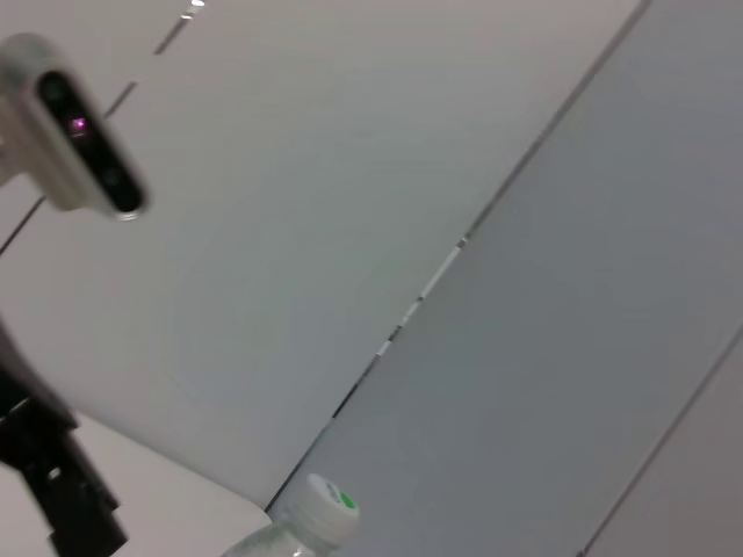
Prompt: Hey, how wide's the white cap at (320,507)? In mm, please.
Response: 30

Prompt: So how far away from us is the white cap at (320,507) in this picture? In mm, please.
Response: 320

